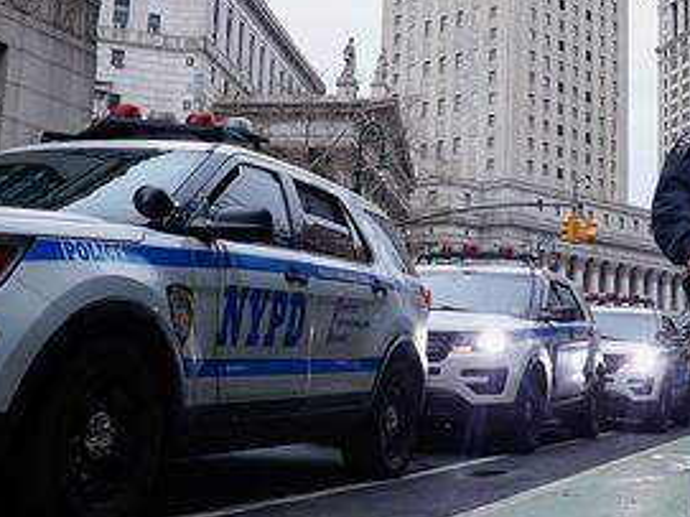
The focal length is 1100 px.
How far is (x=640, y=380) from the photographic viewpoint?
15462 mm

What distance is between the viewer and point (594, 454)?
35.7 feet

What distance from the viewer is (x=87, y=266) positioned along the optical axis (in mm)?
4710

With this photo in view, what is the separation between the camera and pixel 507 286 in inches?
450

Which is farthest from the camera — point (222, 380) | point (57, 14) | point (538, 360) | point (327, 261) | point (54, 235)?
point (57, 14)

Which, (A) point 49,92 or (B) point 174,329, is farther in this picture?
(A) point 49,92

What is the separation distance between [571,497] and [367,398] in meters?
1.46

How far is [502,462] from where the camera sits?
31.5 feet

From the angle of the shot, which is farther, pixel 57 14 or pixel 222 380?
pixel 57 14

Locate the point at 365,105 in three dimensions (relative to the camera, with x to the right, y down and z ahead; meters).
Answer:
(0.99, -7.32, 52.44)

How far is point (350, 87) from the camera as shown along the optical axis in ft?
220

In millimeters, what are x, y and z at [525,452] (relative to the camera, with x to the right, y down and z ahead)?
(1718, 1827, 10505)

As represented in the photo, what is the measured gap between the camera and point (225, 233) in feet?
17.8

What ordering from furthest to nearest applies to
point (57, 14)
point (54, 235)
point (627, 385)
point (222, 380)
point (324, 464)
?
point (57, 14) > point (627, 385) > point (324, 464) > point (222, 380) > point (54, 235)

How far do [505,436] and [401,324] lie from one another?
11.1 ft

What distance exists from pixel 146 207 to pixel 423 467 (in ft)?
14.9

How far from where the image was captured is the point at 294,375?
20.9 ft

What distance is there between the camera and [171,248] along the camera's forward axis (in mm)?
5270

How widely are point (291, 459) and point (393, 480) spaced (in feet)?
4.89

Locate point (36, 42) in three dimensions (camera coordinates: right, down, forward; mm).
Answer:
(-6870, -4844, 24693)

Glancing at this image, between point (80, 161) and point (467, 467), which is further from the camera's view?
point (467, 467)

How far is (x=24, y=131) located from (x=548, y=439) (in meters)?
15.6

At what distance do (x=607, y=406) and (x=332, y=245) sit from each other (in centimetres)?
946
